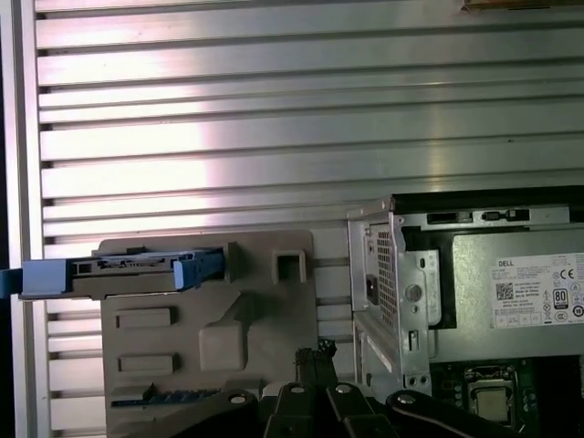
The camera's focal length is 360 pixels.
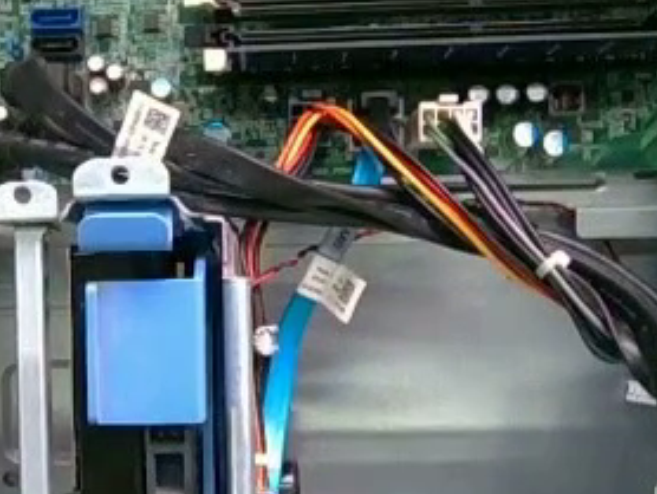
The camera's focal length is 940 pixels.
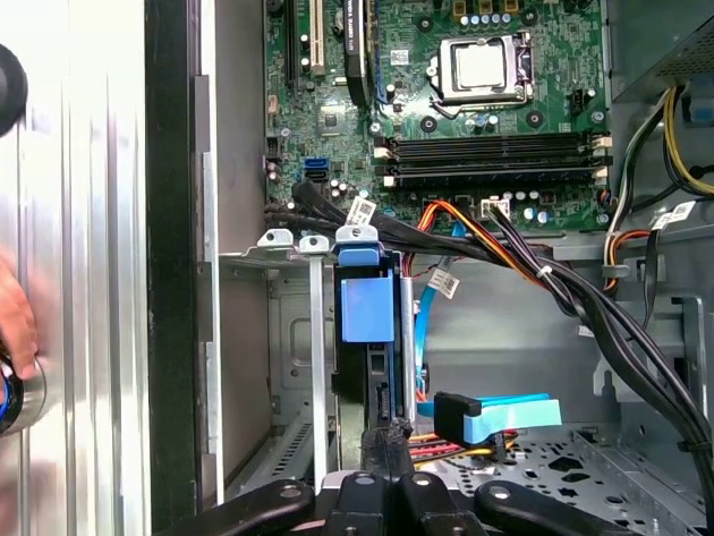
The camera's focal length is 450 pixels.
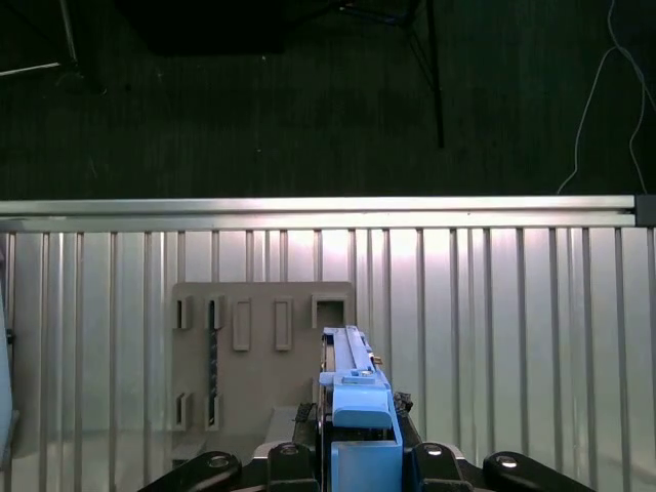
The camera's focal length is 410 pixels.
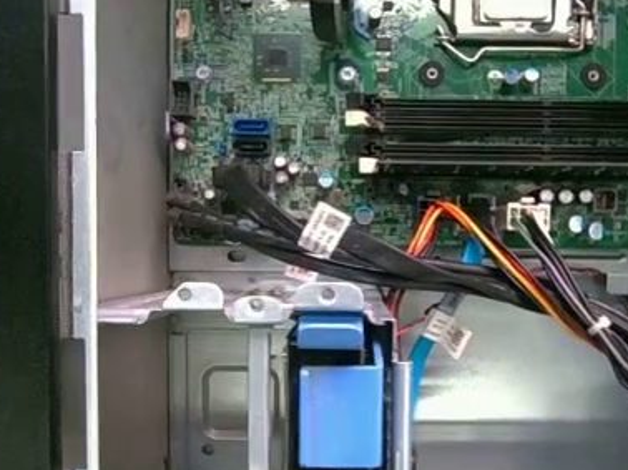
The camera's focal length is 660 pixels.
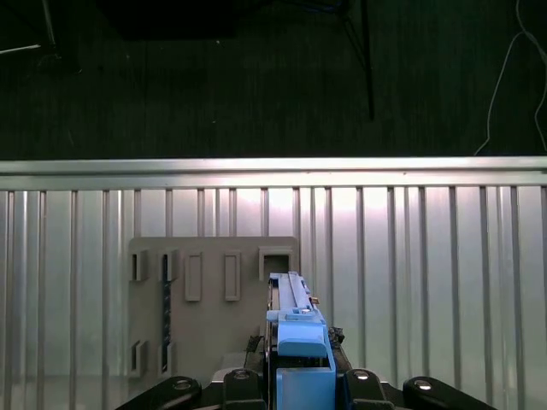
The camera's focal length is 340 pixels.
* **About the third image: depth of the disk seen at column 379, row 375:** 18.8 cm
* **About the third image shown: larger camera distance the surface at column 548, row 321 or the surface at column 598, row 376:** The surface at column 548, row 321
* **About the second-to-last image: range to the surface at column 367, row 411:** 16.5 cm
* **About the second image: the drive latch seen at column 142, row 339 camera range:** 16.5 cm
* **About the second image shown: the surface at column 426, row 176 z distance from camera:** 26.1 cm
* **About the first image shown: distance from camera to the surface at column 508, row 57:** 38.0 cm
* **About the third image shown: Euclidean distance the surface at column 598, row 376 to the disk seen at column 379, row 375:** 15.9 cm
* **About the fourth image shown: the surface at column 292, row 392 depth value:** 45.5 cm
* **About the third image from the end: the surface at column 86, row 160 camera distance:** 128.4 cm
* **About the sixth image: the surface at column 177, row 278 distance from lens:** 40.3 cm
